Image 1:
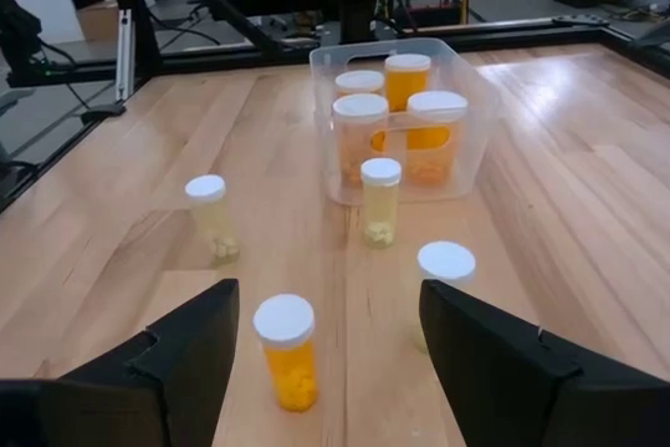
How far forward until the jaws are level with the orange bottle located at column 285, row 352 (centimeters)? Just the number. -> 4
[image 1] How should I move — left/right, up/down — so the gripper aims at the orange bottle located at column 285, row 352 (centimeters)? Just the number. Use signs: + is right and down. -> -2, 5
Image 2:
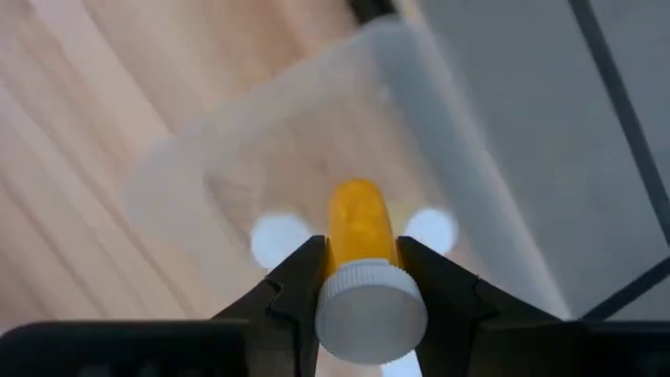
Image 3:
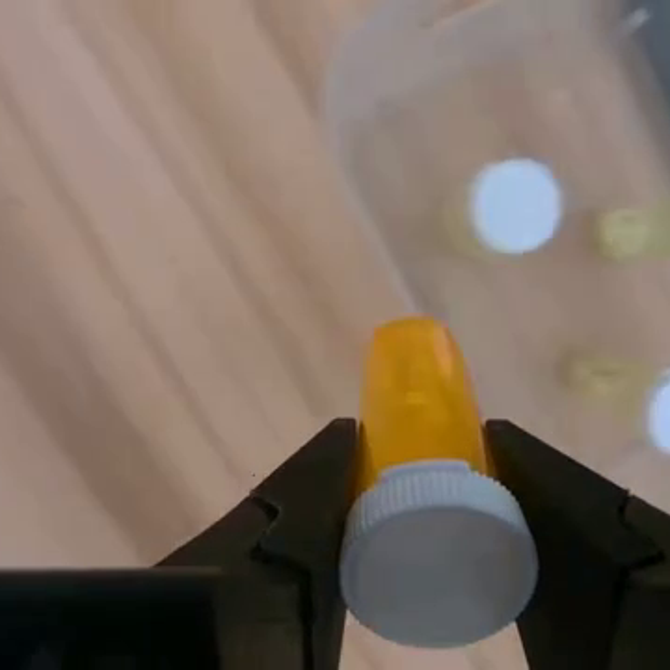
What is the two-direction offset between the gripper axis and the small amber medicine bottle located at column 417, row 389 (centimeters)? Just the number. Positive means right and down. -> 0, -1
